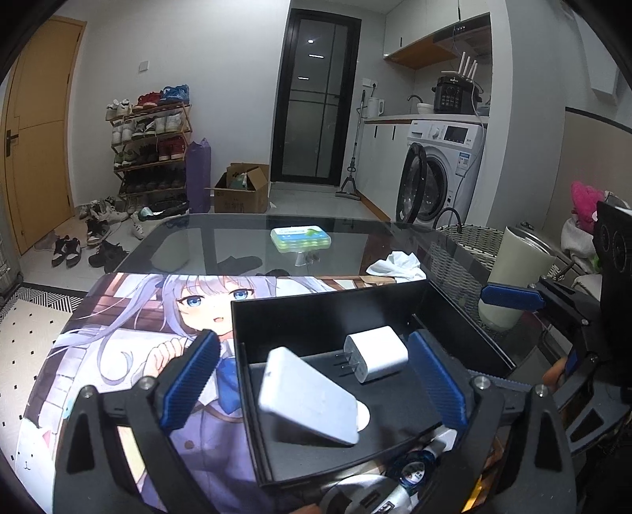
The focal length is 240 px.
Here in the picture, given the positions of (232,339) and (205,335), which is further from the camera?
(232,339)

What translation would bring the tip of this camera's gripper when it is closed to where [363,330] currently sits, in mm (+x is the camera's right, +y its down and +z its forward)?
(45, 27, 82)

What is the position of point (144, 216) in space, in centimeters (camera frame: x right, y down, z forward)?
(-72.3, -19.8, 83.6)

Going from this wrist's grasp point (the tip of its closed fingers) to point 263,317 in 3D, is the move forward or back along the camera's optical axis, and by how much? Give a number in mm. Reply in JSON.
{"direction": "forward", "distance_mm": 40}

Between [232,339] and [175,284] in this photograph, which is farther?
[175,284]

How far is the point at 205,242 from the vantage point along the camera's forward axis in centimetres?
38.4

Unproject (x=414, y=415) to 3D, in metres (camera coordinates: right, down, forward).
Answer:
(0.082, 0.125, 0.158)

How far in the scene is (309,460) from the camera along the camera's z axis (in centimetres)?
12.4

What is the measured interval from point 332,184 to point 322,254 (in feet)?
7.898

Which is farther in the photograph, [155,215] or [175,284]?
[155,215]

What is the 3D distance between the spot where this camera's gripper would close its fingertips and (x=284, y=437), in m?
0.090

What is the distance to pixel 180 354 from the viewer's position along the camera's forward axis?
0.617 ft

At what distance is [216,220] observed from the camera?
18.51 inches

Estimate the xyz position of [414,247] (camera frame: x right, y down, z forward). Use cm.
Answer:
(20.6, -3.2, 47.4)

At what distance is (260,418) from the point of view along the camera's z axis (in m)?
0.147

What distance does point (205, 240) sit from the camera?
0.390m

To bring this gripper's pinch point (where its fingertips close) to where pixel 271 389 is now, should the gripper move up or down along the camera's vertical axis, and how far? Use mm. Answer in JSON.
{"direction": "down", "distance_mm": 28}

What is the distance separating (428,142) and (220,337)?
1322 mm

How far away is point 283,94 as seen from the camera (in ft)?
6.672

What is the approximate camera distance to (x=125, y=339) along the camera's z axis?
0.182m

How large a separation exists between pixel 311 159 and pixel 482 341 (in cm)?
259.5

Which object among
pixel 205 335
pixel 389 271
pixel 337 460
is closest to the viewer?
pixel 205 335

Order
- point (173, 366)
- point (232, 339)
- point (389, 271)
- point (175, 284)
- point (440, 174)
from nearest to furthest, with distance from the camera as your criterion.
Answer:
point (173, 366) < point (232, 339) < point (175, 284) < point (389, 271) < point (440, 174)

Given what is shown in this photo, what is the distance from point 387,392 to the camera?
0.179 meters

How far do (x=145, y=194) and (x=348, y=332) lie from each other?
1.932 metres

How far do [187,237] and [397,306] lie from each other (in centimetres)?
36.4

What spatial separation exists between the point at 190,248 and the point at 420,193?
0.949 meters
